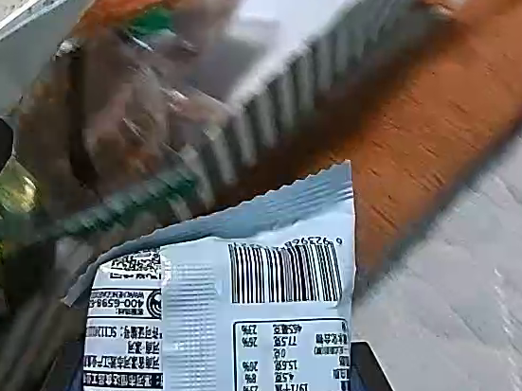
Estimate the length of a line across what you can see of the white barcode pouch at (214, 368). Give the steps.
Actual span: about 5.0 cm
Edges: (83, 374), (348, 362)
Apparent span = sqrt((348 - 83)^2 + (374 - 362)^2) = 265 px
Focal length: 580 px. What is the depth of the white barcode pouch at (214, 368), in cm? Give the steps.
Depth = focal length * actual span / apparent span = 580 * 5.0 / 265 = 10.9 cm
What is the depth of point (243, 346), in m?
0.105
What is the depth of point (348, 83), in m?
0.232
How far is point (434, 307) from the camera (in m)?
0.214
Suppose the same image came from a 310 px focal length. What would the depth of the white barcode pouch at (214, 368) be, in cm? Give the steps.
Depth = focal length * actual span / apparent span = 310 * 5.0 / 265 = 5.8 cm
